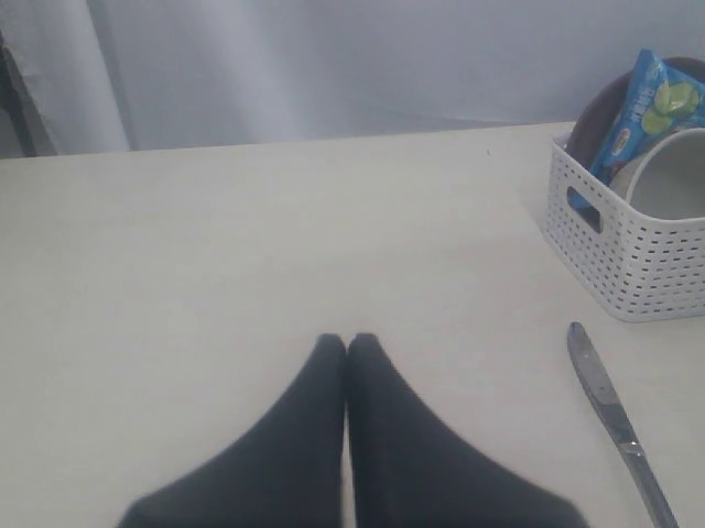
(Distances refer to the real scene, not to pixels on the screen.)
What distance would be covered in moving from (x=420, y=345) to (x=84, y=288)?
280 mm

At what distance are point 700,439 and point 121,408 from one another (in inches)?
13.77

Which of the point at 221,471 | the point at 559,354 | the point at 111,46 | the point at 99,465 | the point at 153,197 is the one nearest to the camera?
the point at 221,471

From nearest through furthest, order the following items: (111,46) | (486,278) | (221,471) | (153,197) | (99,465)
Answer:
(221,471), (99,465), (486,278), (153,197), (111,46)

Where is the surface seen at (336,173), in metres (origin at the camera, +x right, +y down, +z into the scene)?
(-0.016, -0.076, 0.618)

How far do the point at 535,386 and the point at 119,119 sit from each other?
850 millimetres

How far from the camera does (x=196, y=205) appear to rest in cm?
56.4

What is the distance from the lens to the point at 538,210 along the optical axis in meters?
0.536

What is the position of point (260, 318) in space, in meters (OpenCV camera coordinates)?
(-0.069, 0.060, 0.415)

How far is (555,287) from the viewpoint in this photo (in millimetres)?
435

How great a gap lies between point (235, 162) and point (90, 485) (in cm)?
41.3

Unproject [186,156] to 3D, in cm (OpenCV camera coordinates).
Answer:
(-20.1, -10.2, 66.8)

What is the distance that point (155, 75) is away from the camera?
35.89 inches

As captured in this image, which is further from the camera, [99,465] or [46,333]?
[46,333]

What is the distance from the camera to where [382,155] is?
0.655 metres

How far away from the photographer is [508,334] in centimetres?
39.2

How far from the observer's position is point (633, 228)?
35.4 centimetres

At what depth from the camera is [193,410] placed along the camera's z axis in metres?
0.345

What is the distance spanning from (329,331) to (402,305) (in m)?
0.062

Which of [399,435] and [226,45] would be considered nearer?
[399,435]

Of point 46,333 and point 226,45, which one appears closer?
point 46,333

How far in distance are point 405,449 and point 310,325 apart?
1.123ft

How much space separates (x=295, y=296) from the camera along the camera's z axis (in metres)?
0.436
